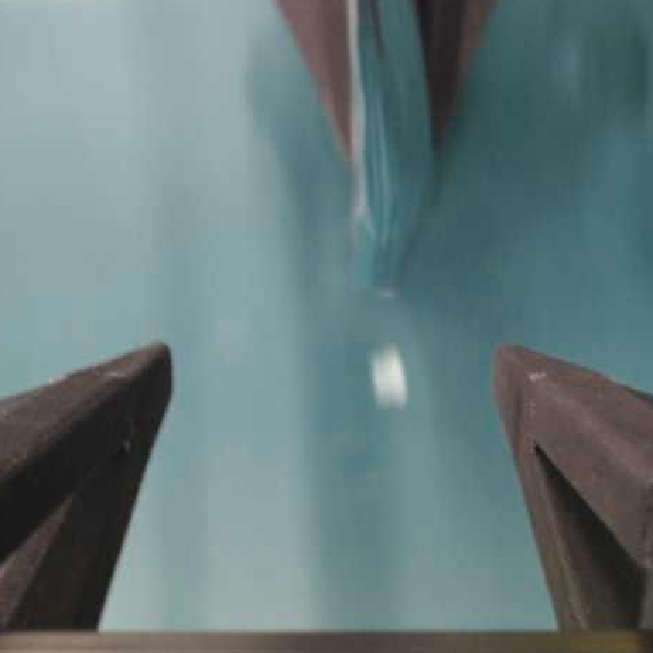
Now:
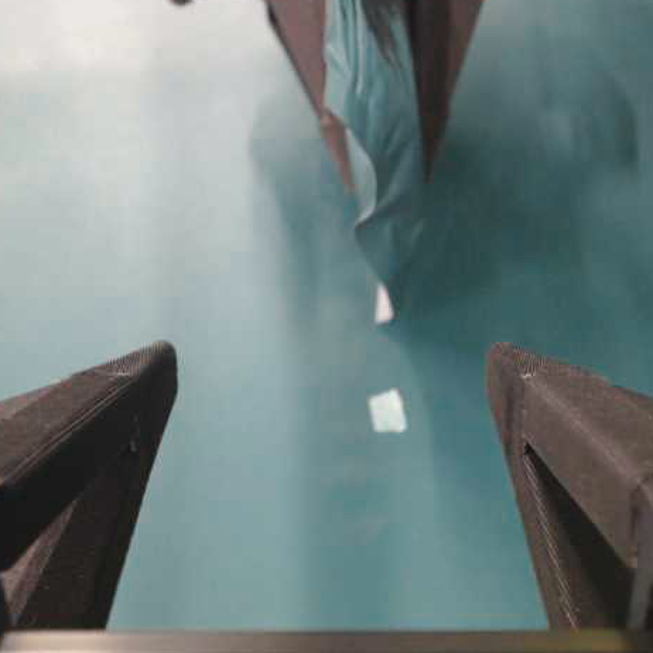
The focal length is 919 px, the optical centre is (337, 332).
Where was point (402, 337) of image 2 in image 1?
[403, 305]
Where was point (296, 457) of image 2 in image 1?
[305, 425]
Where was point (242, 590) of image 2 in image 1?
[260, 545]
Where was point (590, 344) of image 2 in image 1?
[585, 317]
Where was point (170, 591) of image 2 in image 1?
[195, 546]
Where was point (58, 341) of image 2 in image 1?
[68, 311]
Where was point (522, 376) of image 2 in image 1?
on the gripper
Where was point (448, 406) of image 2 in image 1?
[448, 377]
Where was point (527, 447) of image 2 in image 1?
on the gripper
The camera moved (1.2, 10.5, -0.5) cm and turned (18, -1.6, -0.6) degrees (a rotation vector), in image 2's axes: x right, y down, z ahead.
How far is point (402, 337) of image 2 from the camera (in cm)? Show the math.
Match in image 1: (403, 305)
Lens distortion: small
Without the rotation = (403, 305) rotated by (-18, 1.6, 0.6) degrees = (431, 602)
Shift in y = 602 - 337 = 265 px
Pixels from centre = 602 - 332 = 270 px
Depth = (focal length * move down - pixels from centre * move ahead) / shift = (919 * 10.5 - 270 * (-0.5)) / 265 = (9649.5 - (-135)) / 265 = 9784.5 / 265 = 36.9 cm
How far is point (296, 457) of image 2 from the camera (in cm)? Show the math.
Match in image 1: (305, 425)
Lens distortion: small
Without the rotation = (305, 425) rotated by (-18, 1.6, 0.6) degrees = (327, 737)
Shift in y = 737 - 457 = 280 px
Pixels from centre = 737 - 332 = 405 px
Depth = (focal length * move down - pixels from centre * move ahead) / shift = (919 * 10.5 - 405 * (-0.5)) / 280 = (9649.5 - (-202.5)) / 280 = 9852 / 280 = 35.2 cm
